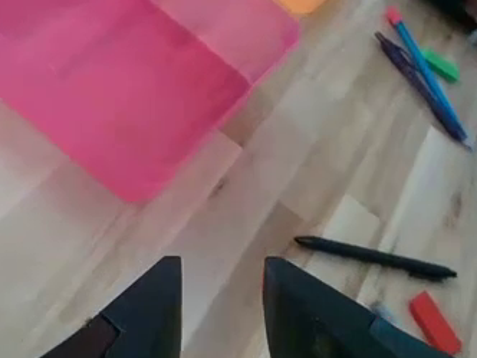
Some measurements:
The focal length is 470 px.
- which way to nudge the arm for the pink rectangular plastic bin at [118, 35], left or right
- Left
- which way to nudge the arm for the dark pen at [421, 269], left or right
- Right
- How far ahead of the fingertips, along the gripper's axis, is the pink rectangular plastic bin at [118, 35]?
- About 11.7 inches
- In the direction the gripper is pointing, how far off is the dark pen at [421, 269]?
- About 8.8 inches
